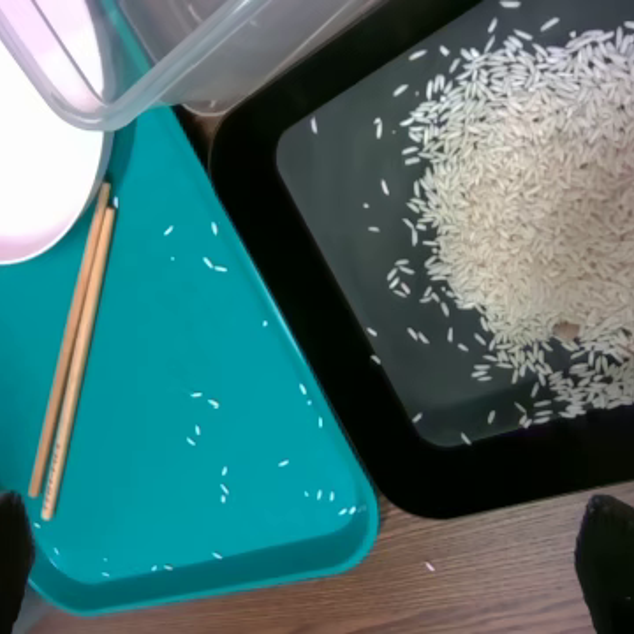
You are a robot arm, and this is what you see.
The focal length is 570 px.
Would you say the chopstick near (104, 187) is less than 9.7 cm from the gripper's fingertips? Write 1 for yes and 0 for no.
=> 0
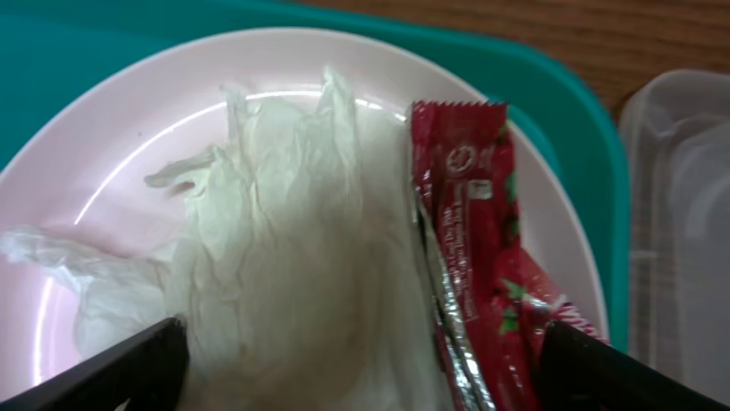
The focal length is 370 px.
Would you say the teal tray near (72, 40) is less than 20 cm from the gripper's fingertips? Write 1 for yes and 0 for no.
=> 1
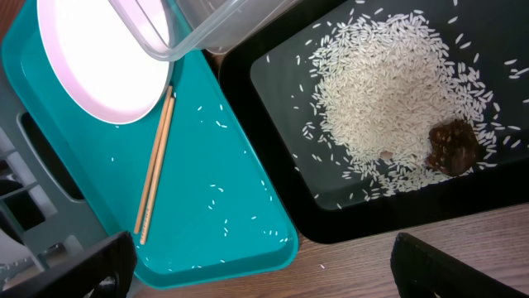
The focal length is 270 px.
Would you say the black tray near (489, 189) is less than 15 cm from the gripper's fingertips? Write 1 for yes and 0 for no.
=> 0
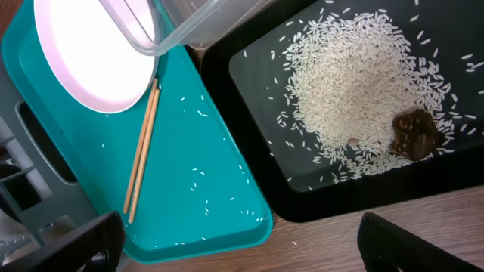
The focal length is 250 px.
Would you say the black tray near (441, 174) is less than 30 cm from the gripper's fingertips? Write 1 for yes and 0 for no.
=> 1
